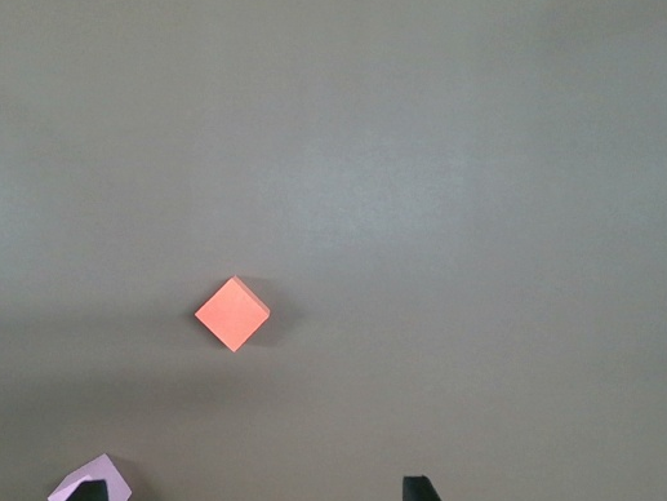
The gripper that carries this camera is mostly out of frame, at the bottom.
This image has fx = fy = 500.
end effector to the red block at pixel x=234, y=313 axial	41 cm.
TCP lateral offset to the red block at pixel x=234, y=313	5 cm left.
